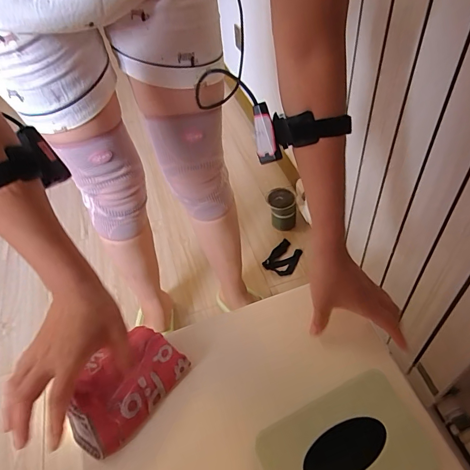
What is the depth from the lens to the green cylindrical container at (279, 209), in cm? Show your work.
Edges: (278, 187), (287, 231)
Actual size across the line of sight: about 13.9 cm
Apparent size = sqrt((287 - 278)^2 + (231 - 187)^2) = 45 px
Focal length: about 370 px
Distance = focal length * actual size / apparent size = 370 * 13.9 / 45 = 114.3 cm
